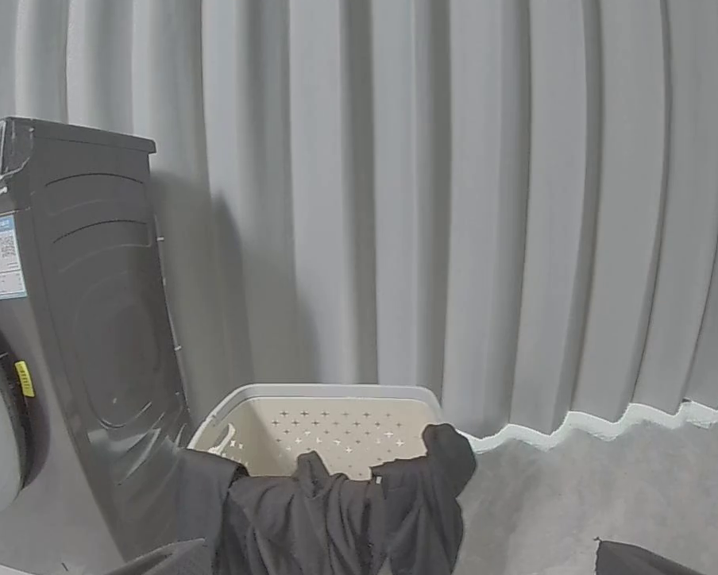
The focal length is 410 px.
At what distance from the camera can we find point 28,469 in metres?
0.546

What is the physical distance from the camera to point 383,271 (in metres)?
1.074

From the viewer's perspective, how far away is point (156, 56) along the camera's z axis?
2.940ft

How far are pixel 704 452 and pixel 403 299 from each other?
1.032 m

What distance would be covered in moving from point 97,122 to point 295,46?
530 millimetres

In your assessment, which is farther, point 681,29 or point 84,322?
point 681,29

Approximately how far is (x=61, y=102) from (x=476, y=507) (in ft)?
4.983

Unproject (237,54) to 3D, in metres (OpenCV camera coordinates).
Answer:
(-0.287, -0.549, 0.902)

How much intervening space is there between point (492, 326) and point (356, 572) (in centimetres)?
71.7

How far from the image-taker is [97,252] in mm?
647

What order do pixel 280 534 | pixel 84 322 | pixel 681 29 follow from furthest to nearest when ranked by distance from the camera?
pixel 681 29
pixel 84 322
pixel 280 534

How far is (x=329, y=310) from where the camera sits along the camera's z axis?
1.063 meters

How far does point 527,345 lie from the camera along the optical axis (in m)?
1.099

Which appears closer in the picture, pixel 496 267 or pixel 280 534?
pixel 280 534

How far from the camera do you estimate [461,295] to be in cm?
107.4

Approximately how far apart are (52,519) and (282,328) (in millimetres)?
689

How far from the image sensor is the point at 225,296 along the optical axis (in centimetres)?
107.9

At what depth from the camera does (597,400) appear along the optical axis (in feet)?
3.701

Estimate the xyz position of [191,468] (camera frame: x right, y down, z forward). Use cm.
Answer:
(-24.1, 24.8, 52.8)

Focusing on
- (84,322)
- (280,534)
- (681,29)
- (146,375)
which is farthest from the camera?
(681,29)

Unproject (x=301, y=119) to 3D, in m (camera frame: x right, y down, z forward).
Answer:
(-0.145, -0.418, 1.004)

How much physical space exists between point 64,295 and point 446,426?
60.8 centimetres

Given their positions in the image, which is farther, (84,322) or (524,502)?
(524,502)
